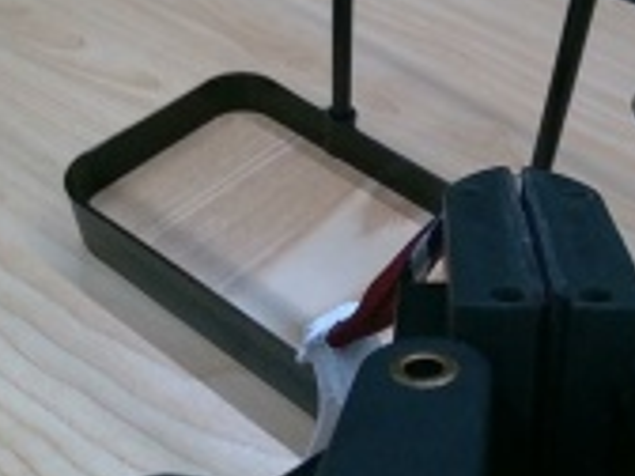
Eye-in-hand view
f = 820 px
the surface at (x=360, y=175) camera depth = 34.4 cm
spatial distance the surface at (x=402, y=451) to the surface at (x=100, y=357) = 24.4 cm
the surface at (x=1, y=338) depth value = 29.9 cm
